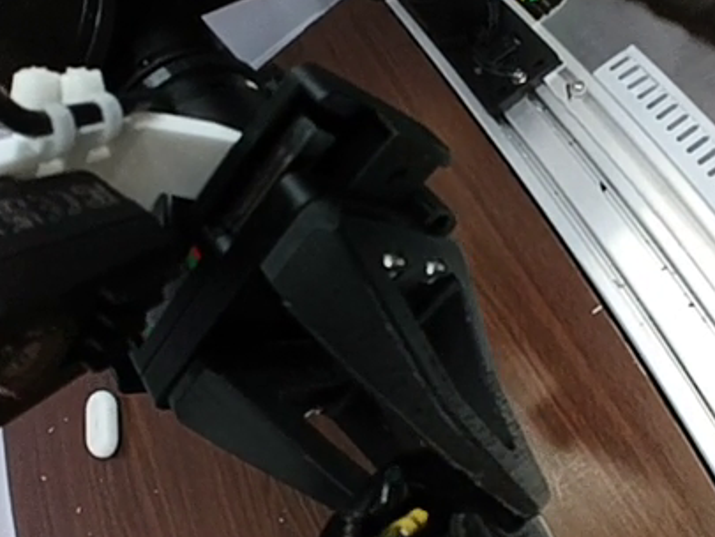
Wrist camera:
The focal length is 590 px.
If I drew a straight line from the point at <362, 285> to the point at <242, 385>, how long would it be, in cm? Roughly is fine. 4 cm.
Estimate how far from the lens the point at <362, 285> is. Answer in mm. 116 mm.
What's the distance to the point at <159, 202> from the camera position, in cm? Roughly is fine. 13 cm.
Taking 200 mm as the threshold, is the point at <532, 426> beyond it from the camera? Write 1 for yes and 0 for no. 1
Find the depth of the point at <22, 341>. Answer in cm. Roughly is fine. 7 cm.
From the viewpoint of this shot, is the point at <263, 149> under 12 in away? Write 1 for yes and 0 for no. 1
